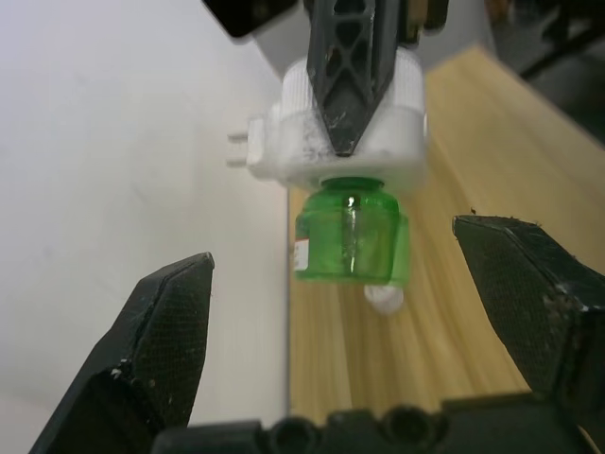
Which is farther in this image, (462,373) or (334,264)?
(462,373)

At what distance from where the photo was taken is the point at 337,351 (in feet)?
0.975

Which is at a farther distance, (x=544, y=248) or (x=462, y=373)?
(x=462, y=373)

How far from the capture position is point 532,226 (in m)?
0.084

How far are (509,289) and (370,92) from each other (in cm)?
6.5

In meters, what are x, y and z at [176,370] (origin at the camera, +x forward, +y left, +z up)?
(0.073, 0.026, -0.029)

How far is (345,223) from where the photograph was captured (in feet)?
0.354

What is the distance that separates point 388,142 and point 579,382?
71mm

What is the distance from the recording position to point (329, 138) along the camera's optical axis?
0.340 feet

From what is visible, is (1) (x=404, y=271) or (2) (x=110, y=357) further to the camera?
(1) (x=404, y=271)

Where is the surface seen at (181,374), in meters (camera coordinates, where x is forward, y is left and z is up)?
(0.076, 0.025, -0.030)

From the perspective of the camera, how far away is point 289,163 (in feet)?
0.366

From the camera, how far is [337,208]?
0.356 ft

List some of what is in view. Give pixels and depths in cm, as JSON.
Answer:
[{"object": "green bottle", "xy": [352, 235], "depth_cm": 10.9}]

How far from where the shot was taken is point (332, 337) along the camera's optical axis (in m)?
0.308

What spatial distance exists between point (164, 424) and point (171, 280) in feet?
0.093

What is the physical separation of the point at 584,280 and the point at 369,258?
0.168 ft

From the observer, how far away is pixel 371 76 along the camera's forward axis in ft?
0.351
